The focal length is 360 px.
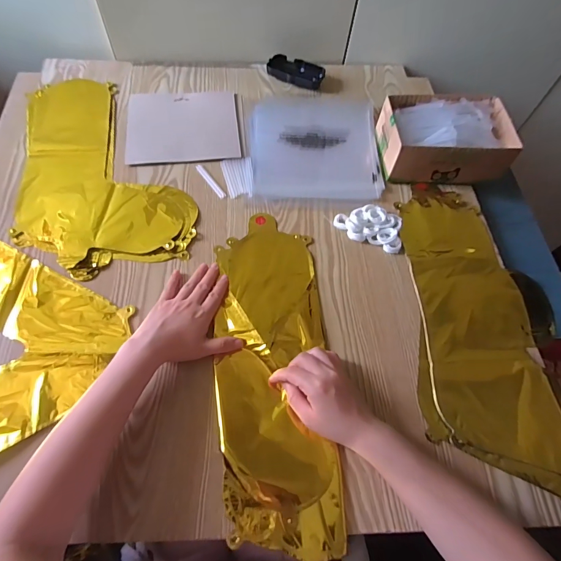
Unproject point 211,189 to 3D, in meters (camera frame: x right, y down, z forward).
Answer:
(-0.113, -0.145, 0.576)

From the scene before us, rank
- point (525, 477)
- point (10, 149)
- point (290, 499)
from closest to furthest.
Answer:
point (290, 499) < point (525, 477) < point (10, 149)

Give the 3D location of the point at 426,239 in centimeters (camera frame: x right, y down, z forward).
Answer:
(21.7, -6.0, 55.5)

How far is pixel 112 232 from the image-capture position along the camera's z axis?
20.48 inches

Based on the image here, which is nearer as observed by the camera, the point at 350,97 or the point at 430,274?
the point at 430,274

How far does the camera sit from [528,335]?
50.1cm

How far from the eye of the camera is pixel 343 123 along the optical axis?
26.32 inches

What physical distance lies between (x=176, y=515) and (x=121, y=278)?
306 mm

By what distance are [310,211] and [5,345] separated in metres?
0.464

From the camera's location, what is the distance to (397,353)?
0.468 metres

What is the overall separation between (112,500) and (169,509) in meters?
0.062

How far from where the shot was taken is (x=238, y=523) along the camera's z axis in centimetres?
35.3

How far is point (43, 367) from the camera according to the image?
419mm

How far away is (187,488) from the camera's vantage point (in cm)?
37.0

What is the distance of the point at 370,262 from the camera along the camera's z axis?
533 millimetres

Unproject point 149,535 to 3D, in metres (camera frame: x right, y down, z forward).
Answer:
(-0.135, 0.261, 0.346)

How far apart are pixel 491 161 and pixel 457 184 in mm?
56

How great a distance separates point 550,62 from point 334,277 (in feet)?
2.365

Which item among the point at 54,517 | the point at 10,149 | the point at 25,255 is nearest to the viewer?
the point at 54,517

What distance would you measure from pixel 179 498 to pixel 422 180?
56.8 centimetres

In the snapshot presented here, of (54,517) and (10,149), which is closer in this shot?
(54,517)

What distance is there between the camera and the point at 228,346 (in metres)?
0.439

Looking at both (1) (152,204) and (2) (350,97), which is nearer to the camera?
(1) (152,204)
